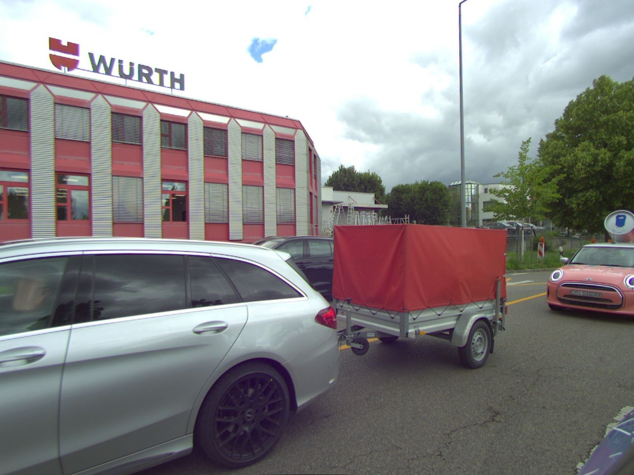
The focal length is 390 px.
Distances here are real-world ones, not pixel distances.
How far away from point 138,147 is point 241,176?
5.25m

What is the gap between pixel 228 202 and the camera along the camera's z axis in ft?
68.1

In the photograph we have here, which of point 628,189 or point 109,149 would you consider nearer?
point 109,149

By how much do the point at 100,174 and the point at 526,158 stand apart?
67.5 ft

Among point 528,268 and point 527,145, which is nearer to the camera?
point 528,268

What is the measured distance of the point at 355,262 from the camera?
4.72 metres

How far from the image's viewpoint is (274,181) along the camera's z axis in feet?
73.4

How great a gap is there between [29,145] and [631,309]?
65.1ft

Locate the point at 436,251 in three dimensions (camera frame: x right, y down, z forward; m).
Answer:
(1.30, 0.15, 4.31)

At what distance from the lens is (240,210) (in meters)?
21.1

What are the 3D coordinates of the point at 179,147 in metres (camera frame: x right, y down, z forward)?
(-6.77, -4.27, 19.16)

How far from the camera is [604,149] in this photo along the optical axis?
74.2 ft

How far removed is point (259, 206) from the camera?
71.7ft

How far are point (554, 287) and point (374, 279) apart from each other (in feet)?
18.4

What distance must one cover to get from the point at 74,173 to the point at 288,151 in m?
11.1

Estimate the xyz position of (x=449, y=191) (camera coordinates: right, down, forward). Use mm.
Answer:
(25448, -8522, 75670)

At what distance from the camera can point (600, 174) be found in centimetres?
2322

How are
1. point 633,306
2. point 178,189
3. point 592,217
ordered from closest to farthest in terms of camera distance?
point 633,306 → point 178,189 → point 592,217

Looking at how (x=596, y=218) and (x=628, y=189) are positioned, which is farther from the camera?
(x=596, y=218)

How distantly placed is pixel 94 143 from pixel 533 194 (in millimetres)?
21063

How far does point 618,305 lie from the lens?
727 cm

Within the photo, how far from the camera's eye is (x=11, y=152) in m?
15.4

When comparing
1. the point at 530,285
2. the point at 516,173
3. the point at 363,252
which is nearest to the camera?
the point at 363,252
